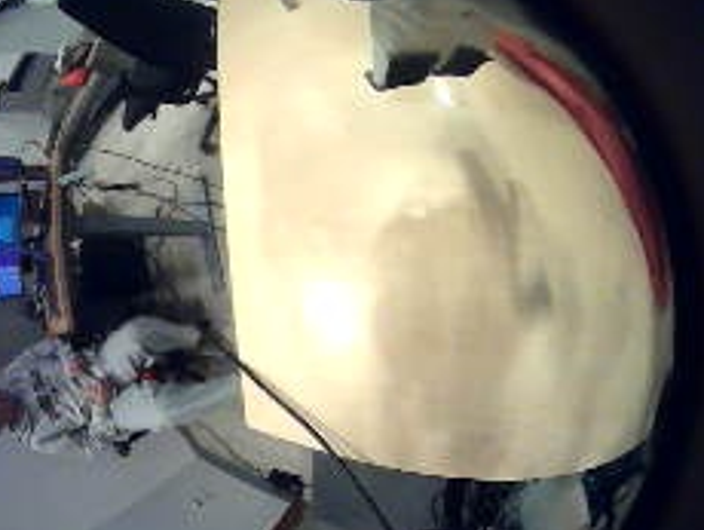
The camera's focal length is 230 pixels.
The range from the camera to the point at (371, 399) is 19.5 centimeters.
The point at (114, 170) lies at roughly 142.0 centimeters from the camera.
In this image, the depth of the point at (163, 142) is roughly 124.2 centimeters.
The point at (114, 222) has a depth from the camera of 56.6 centimeters.
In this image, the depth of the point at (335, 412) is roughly 20.2 centimeters.
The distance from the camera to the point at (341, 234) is 20.2 centimeters.
